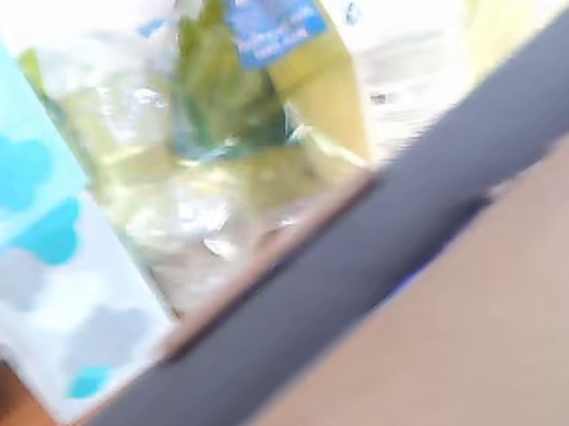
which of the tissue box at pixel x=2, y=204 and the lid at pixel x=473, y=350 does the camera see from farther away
The tissue box.
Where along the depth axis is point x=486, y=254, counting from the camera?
Roughly 7.2 inches.
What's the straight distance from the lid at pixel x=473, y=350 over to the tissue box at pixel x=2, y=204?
Roughly 13.4 inches.
